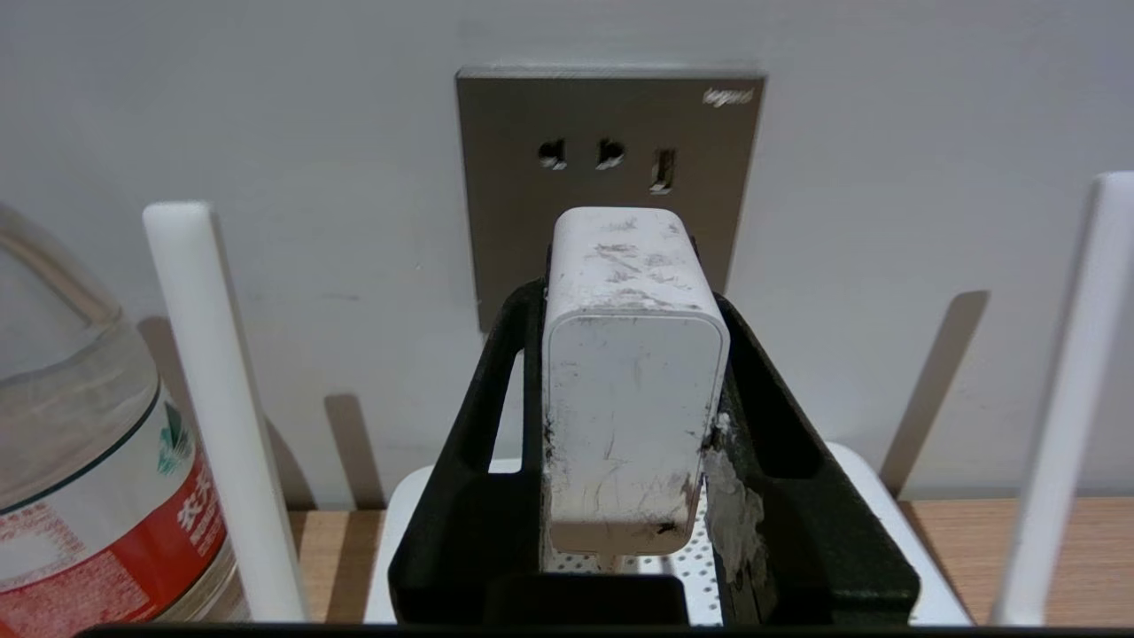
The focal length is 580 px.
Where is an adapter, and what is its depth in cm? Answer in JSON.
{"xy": [632, 391], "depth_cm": 9.5}
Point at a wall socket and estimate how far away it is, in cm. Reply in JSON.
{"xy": [610, 187], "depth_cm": 18.5}
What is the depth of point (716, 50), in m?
0.171
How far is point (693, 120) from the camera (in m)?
0.173
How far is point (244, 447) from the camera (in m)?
0.142
